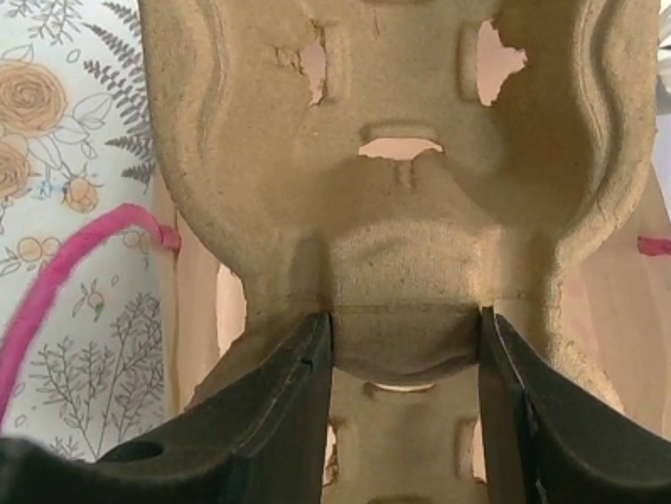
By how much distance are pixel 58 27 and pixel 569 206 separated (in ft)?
1.090

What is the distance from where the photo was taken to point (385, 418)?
0.160 metres

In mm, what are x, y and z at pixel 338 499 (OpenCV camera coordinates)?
(1, 61, 164)

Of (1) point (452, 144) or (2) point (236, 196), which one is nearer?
(2) point (236, 196)

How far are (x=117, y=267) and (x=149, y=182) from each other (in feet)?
0.171

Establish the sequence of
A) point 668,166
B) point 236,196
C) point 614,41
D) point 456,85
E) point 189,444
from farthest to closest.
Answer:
1. point 668,166
2. point 456,85
3. point 236,196
4. point 614,41
5. point 189,444

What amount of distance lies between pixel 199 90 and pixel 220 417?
7.3 cm

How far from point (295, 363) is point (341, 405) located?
5.1 centimetres

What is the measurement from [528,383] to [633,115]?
65 millimetres

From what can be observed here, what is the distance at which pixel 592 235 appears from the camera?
134mm

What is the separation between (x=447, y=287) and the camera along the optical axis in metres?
0.141

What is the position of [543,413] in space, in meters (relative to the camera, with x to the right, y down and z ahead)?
(0.028, 0.022, 0.086)

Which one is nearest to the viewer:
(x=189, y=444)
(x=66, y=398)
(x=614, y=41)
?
(x=189, y=444)

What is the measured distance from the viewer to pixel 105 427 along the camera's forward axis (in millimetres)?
375

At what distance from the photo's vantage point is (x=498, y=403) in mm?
108

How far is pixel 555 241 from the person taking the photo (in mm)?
137

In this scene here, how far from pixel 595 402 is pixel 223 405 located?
0.172ft

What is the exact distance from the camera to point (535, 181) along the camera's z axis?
15.1 cm

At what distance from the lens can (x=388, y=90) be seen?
173 mm

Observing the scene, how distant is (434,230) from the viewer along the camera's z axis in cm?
14.0

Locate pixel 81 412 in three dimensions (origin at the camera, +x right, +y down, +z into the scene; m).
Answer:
(-0.134, 0.085, 0.370)

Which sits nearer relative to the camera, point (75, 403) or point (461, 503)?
point (461, 503)
